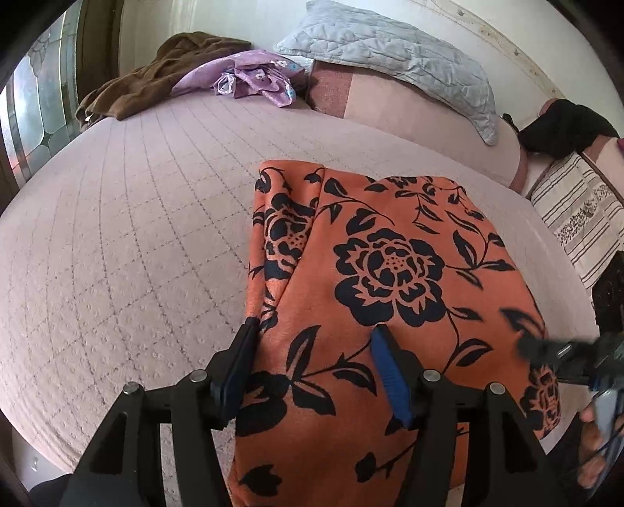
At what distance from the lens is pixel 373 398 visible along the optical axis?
9.6 cm

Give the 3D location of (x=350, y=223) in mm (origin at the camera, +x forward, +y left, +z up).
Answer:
(161, -27, 29)

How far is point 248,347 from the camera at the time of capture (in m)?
0.099

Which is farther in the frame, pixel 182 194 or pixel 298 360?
pixel 182 194

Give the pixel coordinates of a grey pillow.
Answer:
(390, 51)

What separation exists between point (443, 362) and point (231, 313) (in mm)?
137

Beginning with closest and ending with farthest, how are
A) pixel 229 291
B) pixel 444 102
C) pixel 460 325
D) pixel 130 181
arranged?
pixel 460 325 < pixel 229 291 < pixel 130 181 < pixel 444 102

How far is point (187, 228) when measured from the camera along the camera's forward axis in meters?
0.193

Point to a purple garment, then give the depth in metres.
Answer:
[250,74], 0.384 metres

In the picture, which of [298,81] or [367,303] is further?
[298,81]

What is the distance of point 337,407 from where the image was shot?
0.303 feet

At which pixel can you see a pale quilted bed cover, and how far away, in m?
(117,234), 0.169 m

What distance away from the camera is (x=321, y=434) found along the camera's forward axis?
0.085 m

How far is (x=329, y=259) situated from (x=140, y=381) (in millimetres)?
143

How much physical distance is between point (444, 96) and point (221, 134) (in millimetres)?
521

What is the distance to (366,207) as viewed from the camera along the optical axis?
0.173 m

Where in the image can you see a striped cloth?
[577, 218]

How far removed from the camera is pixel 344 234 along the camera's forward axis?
0.509 feet

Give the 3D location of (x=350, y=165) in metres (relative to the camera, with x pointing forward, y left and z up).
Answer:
(0.333, -0.059, 0.150)

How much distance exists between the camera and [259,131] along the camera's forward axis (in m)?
0.345

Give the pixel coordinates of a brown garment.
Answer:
[156,74]

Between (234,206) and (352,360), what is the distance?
0.597ft
